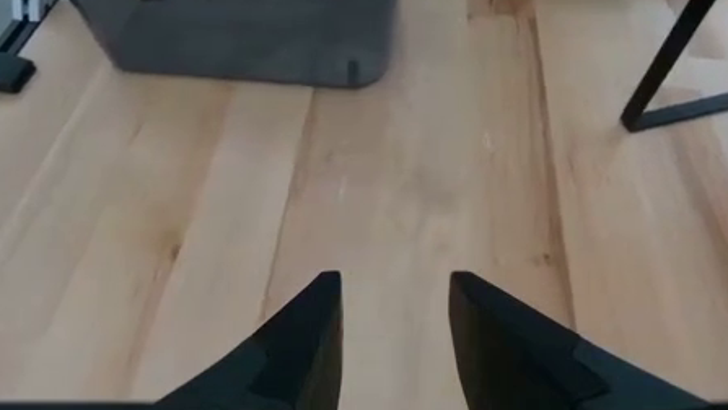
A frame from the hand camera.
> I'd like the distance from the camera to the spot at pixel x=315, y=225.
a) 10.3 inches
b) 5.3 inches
a) 10.3 inches
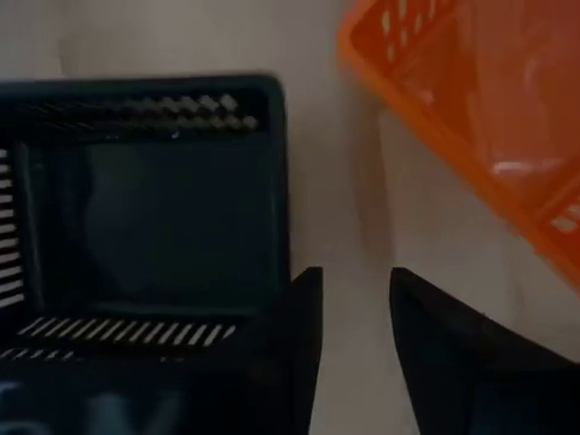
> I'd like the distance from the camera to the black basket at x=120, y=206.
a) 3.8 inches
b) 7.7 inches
b) 7.7 inches
